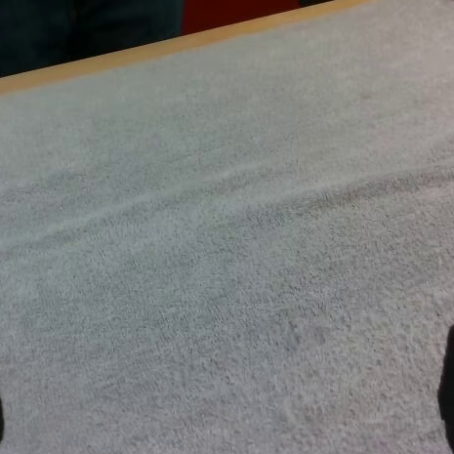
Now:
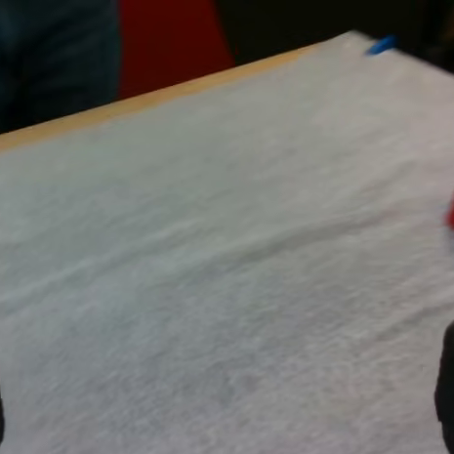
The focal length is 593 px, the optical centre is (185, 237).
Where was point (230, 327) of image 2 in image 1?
[299, 274]
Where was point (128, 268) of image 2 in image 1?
[189, 206]
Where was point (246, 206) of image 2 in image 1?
[318, 150]
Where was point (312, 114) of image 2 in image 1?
[394, 59]
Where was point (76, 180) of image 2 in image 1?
[137, 113]
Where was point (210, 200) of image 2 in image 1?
[279, 142]
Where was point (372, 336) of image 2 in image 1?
out of view
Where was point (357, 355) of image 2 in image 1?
[439, 314]
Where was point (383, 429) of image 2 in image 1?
out of view
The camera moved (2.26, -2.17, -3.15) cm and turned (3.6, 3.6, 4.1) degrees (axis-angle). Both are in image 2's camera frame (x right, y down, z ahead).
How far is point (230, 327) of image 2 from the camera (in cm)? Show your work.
In image 1: (299, 274)
Lens distortion: small
Corrected for the turn = (299, 274) rotated by (-3.6, -3.6, -4.1) degrees = (265, 304)
Disparity in x = 265 - 230 = 35 px
Pixels from centre = 265 - 185 = 80 px
Depth = (focal length * move right - pixels from centre * move ahead) / disparity = (593 * 2.26 - 80 * (-3.15)) / 35 = (1340.18 - (-252)) / 35 = 1592.18 / 35 = 45.5 cm
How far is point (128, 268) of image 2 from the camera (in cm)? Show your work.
In image 1: (189, 206)
Lens distortion: small
Corrected for the turn = (189, 206) rotated by (-3.6, -3.6, -4.1) degrees = (151, 244)
Disparity in y = 244 - 268 = -24 px
Pixels from centre = 244 - 237 = 7 px
Depth = (focal length * move down - pixels from centre * move ahead) / disparity = (593 * (-2.17) - 7 * (-3.15)) / (-24) = (-1286.81 - (-22.05)) / (-24) = -1264.76 / (-24) = 52.7 cm
